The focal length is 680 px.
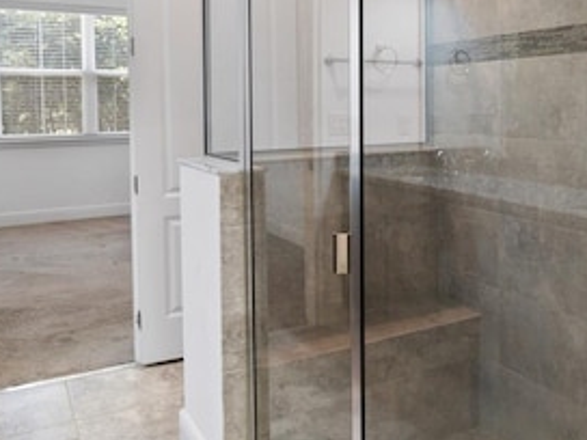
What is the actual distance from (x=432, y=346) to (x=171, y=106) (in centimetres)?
176

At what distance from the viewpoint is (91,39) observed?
23.2 feet

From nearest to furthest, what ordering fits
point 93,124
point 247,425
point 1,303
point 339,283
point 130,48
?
point 339,283, point 247,425, point 130,48, point 1,303, point 93,124

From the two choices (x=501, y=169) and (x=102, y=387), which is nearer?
(x=501, y=169)

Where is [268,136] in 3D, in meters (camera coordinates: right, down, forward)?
(-0.07, -0.28, 2.23)

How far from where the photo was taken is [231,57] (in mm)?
2540

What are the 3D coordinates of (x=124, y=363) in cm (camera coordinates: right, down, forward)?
(-78, 67, 352)

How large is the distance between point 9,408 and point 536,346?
7.13ft

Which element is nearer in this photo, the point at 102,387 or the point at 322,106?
the point at 322,106

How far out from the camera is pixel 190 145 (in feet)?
11.0

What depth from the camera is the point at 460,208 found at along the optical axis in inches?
89.6

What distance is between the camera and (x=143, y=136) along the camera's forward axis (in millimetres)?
3282

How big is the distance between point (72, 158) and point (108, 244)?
1535mm

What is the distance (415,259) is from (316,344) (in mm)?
413

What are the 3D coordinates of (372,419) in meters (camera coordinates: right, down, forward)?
(0.22, 0.52, 1.85)

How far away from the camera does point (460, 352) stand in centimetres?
226

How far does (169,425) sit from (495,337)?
1.35 m

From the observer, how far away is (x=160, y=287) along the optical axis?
11.2ft

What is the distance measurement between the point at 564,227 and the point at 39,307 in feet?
11.2

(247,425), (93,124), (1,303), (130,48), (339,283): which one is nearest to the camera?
(339,283)

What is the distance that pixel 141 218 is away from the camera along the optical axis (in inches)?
131

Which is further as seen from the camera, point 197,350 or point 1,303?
point 1,303

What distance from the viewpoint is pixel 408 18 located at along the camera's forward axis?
6.94ft
